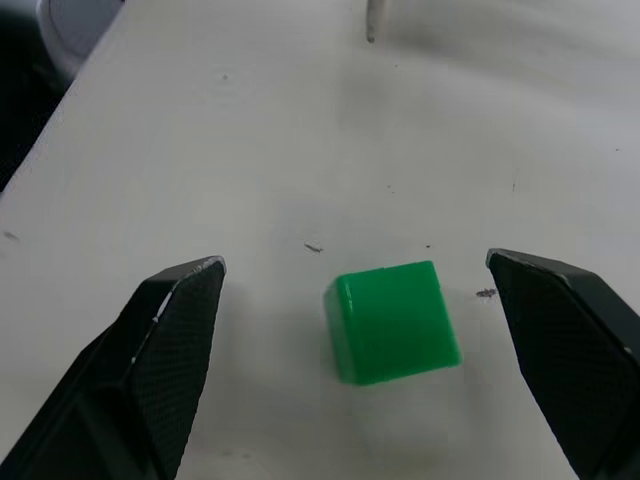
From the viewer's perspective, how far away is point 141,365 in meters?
0.059

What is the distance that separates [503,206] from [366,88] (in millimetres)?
68

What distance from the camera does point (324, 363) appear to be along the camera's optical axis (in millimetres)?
113

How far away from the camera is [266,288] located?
0.121 m

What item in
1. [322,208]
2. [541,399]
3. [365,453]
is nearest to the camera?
[541,399]

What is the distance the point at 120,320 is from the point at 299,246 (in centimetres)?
7.0

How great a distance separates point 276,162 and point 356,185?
1.16 inches

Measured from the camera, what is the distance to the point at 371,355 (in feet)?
0.301

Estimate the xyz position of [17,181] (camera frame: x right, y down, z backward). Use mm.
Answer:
(-99, -18, -126)

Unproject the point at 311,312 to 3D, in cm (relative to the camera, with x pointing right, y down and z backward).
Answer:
(-0.3, 2.3, -12.0)

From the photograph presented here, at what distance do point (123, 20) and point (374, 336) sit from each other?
6.02 inches

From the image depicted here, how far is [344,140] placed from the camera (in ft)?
0.474

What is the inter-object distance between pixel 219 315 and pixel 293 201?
4.5cm

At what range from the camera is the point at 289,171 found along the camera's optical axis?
138 millimetres

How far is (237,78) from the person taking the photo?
148mm

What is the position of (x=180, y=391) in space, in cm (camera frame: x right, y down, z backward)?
(-2.6, 2.9, -7.2)

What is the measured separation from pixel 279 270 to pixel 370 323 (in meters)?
0.040

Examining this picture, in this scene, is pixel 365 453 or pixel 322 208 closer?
pixel 365 453

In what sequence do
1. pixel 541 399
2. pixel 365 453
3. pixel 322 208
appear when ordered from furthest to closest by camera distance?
pixel 322 208, pixel 365 453, pixel 541 399

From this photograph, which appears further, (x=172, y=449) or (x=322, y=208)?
(x=322, y=208)

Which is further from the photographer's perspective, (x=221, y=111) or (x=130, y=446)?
(x=221, y=111)

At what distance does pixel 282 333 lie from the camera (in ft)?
0.380

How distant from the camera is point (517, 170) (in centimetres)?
14.8
